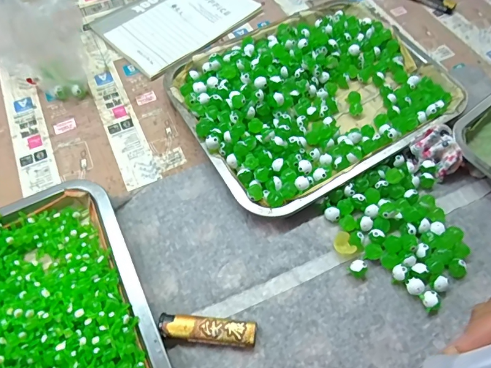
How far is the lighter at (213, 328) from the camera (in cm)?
30.2
